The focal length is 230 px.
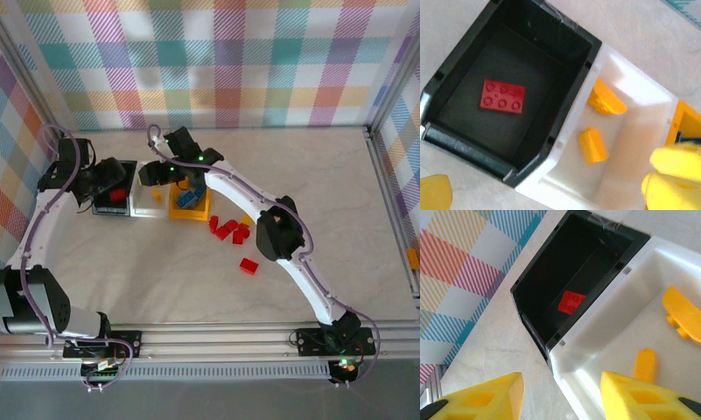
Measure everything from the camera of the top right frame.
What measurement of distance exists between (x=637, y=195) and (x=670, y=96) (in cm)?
12.5

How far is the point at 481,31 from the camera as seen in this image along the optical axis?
0.206 m

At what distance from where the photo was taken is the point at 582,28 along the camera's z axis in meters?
0.250

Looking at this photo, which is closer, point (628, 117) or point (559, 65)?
point (559, 65)

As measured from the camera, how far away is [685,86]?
0.413m

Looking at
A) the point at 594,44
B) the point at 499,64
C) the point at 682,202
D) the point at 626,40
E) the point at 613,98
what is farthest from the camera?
the point at 626,40

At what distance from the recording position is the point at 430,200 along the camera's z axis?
7.6 cm

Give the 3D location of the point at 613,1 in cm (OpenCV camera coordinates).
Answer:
(8.6, -16.8, 37.5)

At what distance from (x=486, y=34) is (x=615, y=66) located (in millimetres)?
149

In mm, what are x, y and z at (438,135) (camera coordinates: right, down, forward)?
(-115, 29, 210)

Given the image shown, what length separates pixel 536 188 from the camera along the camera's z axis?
0.782 ft

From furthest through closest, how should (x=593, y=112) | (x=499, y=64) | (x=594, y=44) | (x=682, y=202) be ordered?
(x=593, y=112) > (x=499, y=64) > (x=594, y=44) > (x=682, y=202)

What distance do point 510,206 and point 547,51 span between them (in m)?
0.198

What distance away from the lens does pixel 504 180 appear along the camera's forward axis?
0.774 feet

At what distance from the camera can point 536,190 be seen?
241mm

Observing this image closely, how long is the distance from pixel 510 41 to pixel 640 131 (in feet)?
0.673

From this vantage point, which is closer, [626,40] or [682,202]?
[682,202]

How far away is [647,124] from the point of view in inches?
11.90

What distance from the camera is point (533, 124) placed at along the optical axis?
0.276m

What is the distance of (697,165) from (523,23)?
227mm

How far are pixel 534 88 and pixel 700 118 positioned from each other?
0.703ft

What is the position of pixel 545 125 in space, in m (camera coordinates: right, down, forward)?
(-0.015, 0.021, 0.235)
